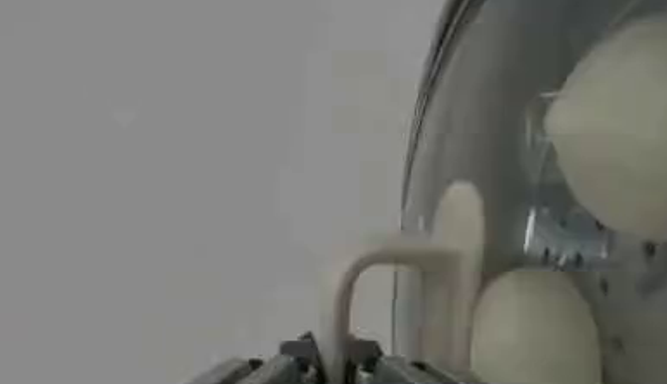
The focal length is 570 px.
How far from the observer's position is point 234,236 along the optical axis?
500mm

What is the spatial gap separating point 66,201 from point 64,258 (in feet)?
0.160

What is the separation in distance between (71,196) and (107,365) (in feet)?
0.503

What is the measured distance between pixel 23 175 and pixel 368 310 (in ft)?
1.054

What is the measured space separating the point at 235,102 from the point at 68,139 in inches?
5.58

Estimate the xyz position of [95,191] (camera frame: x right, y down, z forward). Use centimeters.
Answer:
(-20.0, -0.1, 47.0)

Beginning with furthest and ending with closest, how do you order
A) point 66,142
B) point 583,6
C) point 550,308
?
point 66,142
point 550,308
point 583,6

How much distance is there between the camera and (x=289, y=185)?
0.503 meters

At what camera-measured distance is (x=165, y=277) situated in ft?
1.610

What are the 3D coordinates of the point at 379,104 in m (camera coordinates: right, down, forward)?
(0.039, -0.076, 0.507)

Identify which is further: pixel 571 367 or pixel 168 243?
pixel 168 243

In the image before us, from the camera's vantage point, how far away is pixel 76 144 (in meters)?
0.464

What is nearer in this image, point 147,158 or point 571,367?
point 571,367

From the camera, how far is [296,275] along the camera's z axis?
20.21 inches

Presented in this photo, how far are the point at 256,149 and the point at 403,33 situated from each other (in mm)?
163

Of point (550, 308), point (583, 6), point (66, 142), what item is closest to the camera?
point (583, 6)

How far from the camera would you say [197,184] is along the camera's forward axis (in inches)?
19.18

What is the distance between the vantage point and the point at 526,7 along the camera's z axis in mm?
249

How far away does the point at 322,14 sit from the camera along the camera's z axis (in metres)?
0.492

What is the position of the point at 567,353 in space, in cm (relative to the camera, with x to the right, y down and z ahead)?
(10.3, 7.2, 25.5)

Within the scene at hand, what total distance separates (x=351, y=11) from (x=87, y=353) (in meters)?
0.375

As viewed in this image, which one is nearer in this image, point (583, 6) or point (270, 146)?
point (583, 6)

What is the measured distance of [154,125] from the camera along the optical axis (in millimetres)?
474
